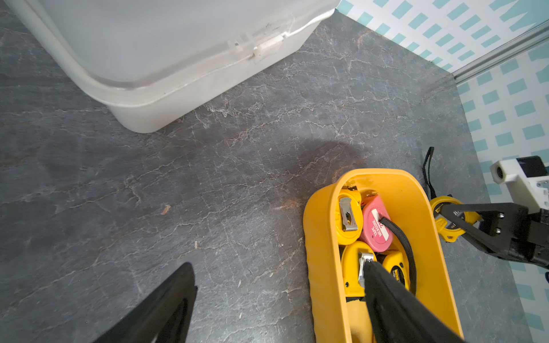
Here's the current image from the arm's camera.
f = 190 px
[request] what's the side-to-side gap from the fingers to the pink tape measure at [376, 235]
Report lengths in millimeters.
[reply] 125mm right.
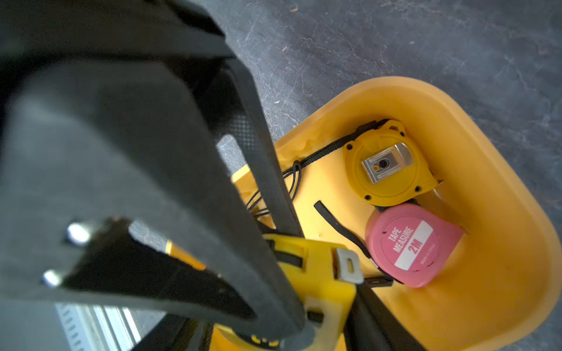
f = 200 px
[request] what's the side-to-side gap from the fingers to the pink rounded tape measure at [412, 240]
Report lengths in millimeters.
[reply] 108mm right.
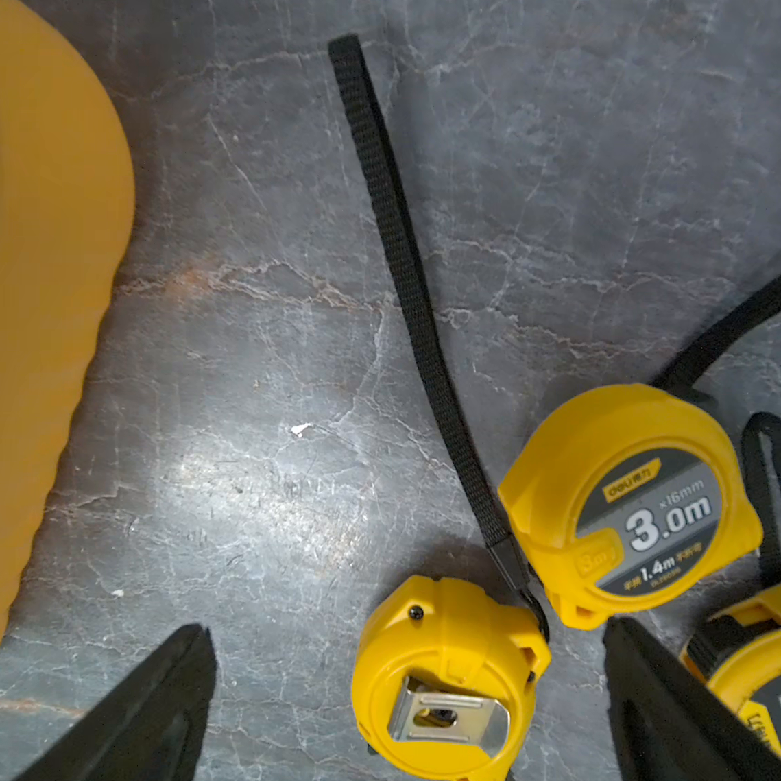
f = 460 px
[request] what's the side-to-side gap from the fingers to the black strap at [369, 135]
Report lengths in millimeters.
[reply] 10mm left.
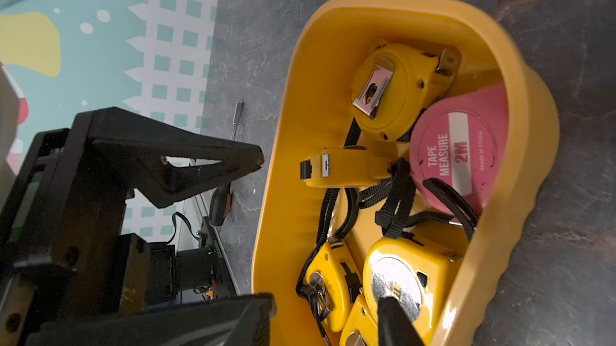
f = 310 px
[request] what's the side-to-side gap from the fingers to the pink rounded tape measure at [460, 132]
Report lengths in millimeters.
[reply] 70mm right.
